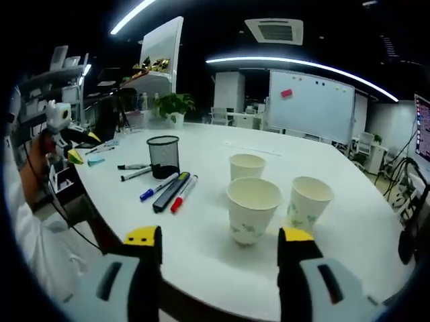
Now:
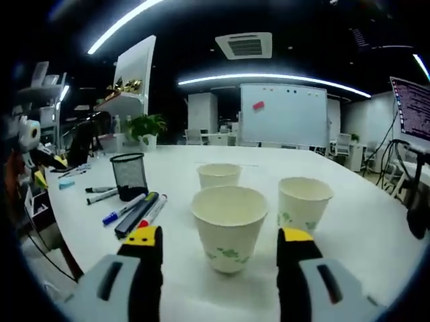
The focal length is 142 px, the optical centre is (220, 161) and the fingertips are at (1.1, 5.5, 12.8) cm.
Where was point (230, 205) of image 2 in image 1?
[253, 193]
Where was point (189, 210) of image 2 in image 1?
[221, 192]
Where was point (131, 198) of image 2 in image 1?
[165, 176]
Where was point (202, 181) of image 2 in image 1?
[232, 170]
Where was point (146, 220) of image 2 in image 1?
[180, 197]
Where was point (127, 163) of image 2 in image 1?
[163, 146]
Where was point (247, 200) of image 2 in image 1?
[267, 191]
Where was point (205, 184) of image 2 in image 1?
[234, 172]
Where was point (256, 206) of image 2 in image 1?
[273, 197]
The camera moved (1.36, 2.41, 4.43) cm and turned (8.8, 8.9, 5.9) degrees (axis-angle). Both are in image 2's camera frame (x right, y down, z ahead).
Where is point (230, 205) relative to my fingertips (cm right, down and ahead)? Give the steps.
In image 1: (253, 193)
Lens distortion: small
Corrected for the turn = (253, 193) rotated by (-8.8, -8.9, -5.9) degrees = (236, 213)
Parallax in y = 213 - 205 = 8 px, too small to triangulate
Depth: about 15.5 cm
Right of the camera: about 1.0 cm
Down from the camera: about 5.1 cm
From the fingertips = (right, down, depth) - fingertips = (1.0, 5.1, 15.5) - (1.1, 5.5, 12.8) = (-0.1, -0.4, 2.7) cm
If I closed now, would that point be between the fingertips? no
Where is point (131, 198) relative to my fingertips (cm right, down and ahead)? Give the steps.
In image 1: (165, 176)
Lens distortion: too large to triangulate
Depth: about 26.7 cm
Right of the camera: about -20.3 cm
Down from the camera: about 8.4 cm
From the fingertips = (right, down, depth) - fingertips = (-20.3, 8.4, 26.7) - (1.1, 5.5, 12.8) = (-21.4, 2.9, 13.9) cm
If I closed now, would that point be between the fingertips? no
